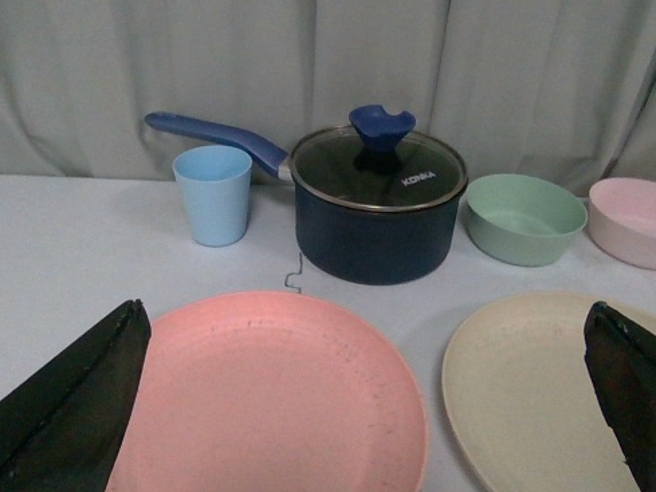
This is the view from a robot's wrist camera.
jaw tip to the blue cup distance ... 43 cm
the pink plate seen at (275,400) left-right relation to gripper ... left
fingertip plane to the pink plate seen at (275,400) ... 18 cm
Vertical fingertip aim correction toward the pink plate seen at (275,400) (wrist cam) ... down
